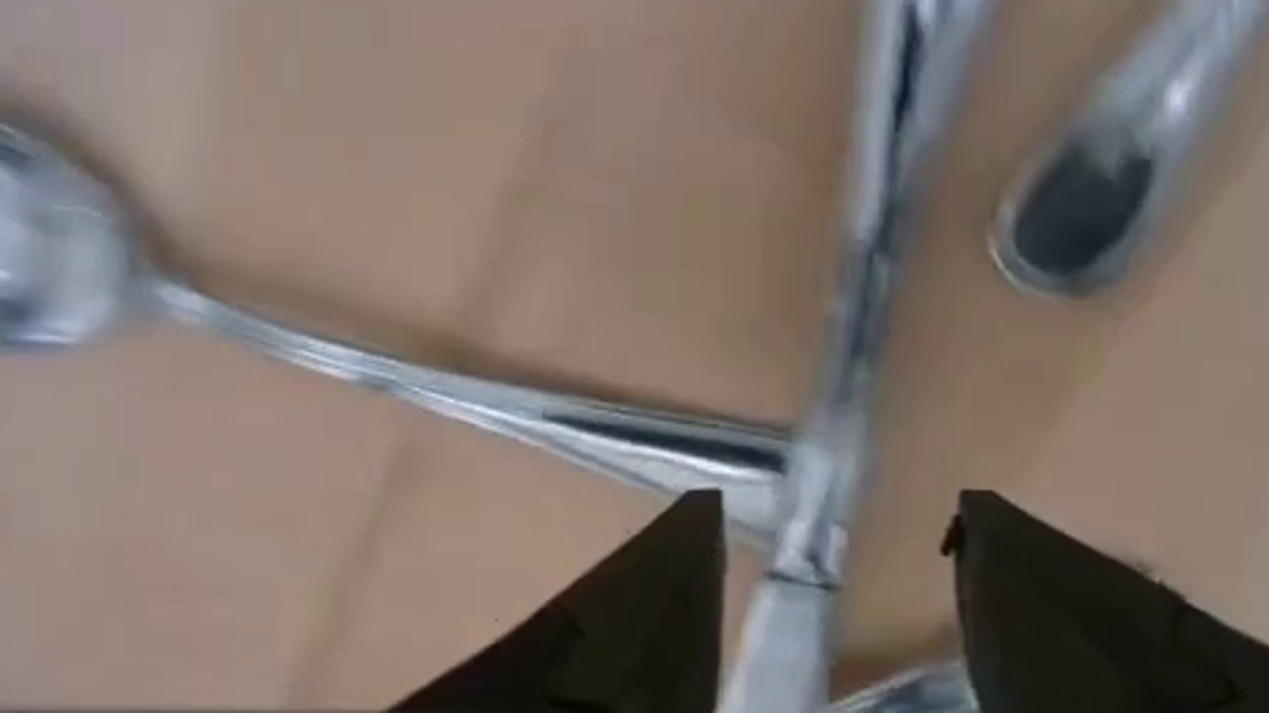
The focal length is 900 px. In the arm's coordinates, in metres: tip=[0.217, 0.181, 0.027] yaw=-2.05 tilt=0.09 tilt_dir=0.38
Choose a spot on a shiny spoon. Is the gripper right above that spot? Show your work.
Shiny spoon: pixel (20, 271)
Going straight down, the gripper lands at: (849, 429)
Gap right in the image: about -0.127 m
Gap up in the image: about 0.026 m
Image right, in the arm's axes = (cos(yaw), sin(yaw)) = (cos(-2.05), sin(-2.05)) = (-0.461, -0.887)
Image up, in the arm's axes = (-sin(yaw), cos(yaw)) = (0.887, -0.461)
Move = gap right * image right + gap up * image up = -0.127 * (-0.461, -0.887) + 0.026 * (0.887, -0.461) = (0.082, 0.101) m
Goal = tip + move = (0.217, 0.181) + (0.082, 0.101) = (0.299, 0.282) m
Distance to move = sqrt(0.082^2 + 0.101^2) = 0.130 m
Lined up (within 0.02 m)? 0.130 >= 0.02, so no
